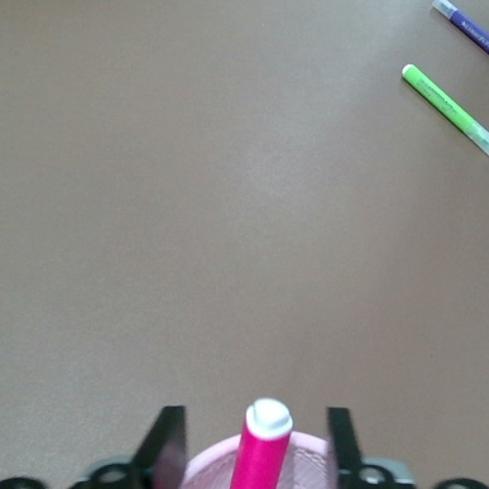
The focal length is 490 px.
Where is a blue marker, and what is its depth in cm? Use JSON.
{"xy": [442, 5], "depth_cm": 61.7}
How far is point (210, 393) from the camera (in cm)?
26.6
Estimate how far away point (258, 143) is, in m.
0.397
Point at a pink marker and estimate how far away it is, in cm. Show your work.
Location: (269, 422)
Edge pixels: (233, 469), (277, 480)
Size in the image = √((277 - 233)² + (480 - 469)²) = 45 px
Physical size ≈ 1.3 cm
Depth = focal length × physical size / size in the image = 490 × 1.3 / 45 = 14.2 cm
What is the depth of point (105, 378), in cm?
25.9
